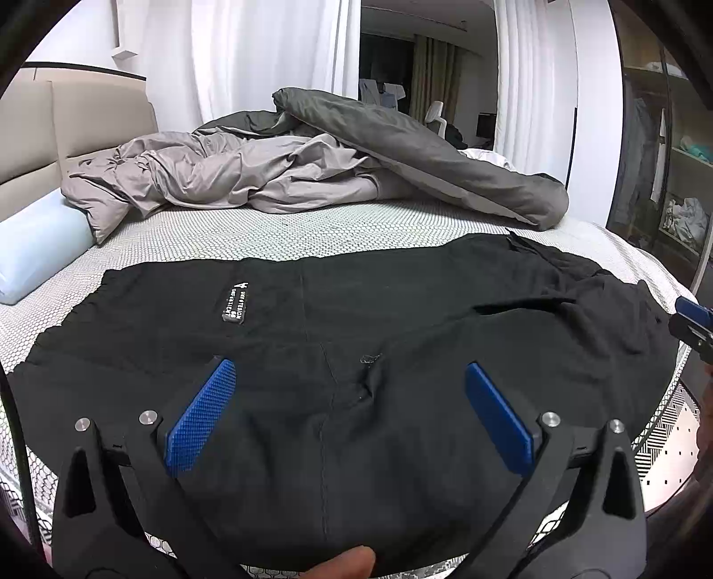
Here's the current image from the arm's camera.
Find the distance between the spot at pixel (168, 121) and the camera. Answer in inches. Use a full sentence.
=> The camera is separated from the spot at pixel (168, 121) by 52.5 in.
The spot at pixel (208, 409) or the spot at pixel (266, 145), farther from camera? Use a full sentence.
=> Between the spot at pixel (208, 409) and the spot at pixel (266, 145), the object deeper in the scene is the spot at pixel (266, 145).
At what distance from the camera does the spot at pixel (445, 251) appear, in inches? Use a full sentence.
=> In camera coordinates, the spot at pixel (445, 251) has a depth of 19.3 in.
Determine the distance from the spot at pixel (208, 409) to the spot at pixel (266, 145). Answer in inches. Use a full sentence.
=> As the crow flies, the spot at pixel (208, 409) to the spot at pixel (266, 145) is 31.7 in.
Let me know the depth of the spot at pixel (346, 173). Answer in inches. Use a full sentence.
=> The distance from the camera to the spot at pixel (346, 173) is 27.9 in.
